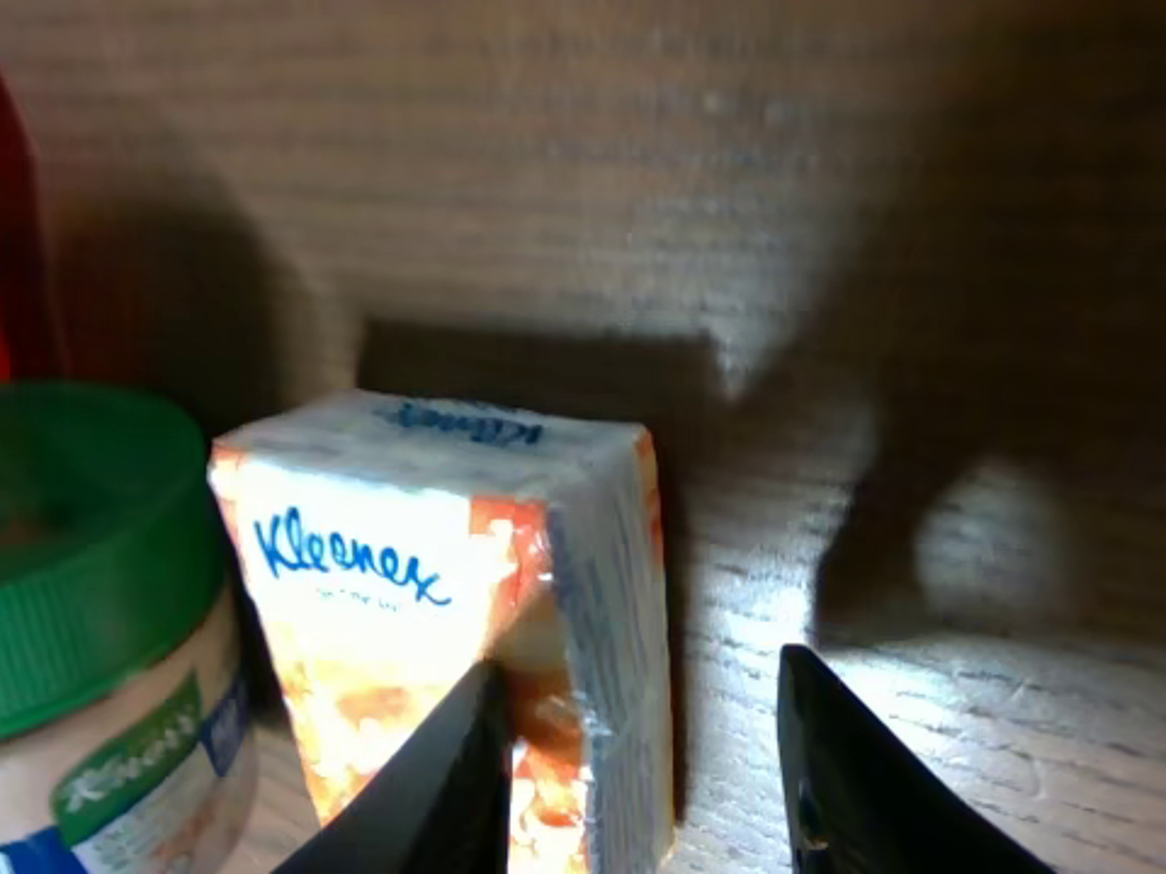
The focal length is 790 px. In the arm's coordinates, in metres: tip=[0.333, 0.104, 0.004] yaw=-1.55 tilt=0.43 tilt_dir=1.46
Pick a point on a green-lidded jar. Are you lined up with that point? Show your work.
Green-lidded jar: at (23, 547)
Going straight down, the gripper lands at: (638, 699)
Offset right in the picture ≈ -0.078 m
Offset up in the picture ≈ 0.016 m
Picture right, in the arm's axes = (cos(yaw), sin(yaw)) = (cos(-1.55), sin(-1.55)) = (0.021, -1.000)
Picture up, in the arm's axes = (-sin(yaw), cos(yaw)) = (1.000, 0.021)
Move = offset right · picture right + offset up · picture up = -0.078 · (0.021, -1.000) + 0.016 · (1.000, 0.021) = (0.014, 0.078) m
Target = tip + move = (0.333, 0.104) + (0.014, 0.078) = (0.347, 0.182) m
Length of the move = √(0.014² + 0.078²) = 0.079 m
Lined up (within 0.02 m)? 0.079 ≥ 0.02, so no
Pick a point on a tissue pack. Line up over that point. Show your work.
Tissue pack: at (450, 571)
Going straight down, the gripper lands at: (638, 699)
Offset right in the picture ≈ -0.020 m
Offset up in the picture ≈ 0.018 m
Picture right, in the arm's axes = (cos(yaw), sin(yaw)) = (cos(-1.55), sin(-1.55)) = (0.021, -1.000)
Picture up, in the arm's axes = (-sin(yaw), cos(yaw)) = (1.000, 0.021)
Move = offset right · picture right + offset up · picture up = -0.020 · (0.021, -1.000) + 0.018 · (1.000, 0.021) = (0.018, 0.020) m
Target = tip + move = (0.333, 0.104) + (0.018, 0.020) = (0.351, 0.124) m
Length of the move = √(0.018² + 0.020²) = 0.027 m
Already lined up (within 0.02 m)? 0.027 ≥ 0.02, so no
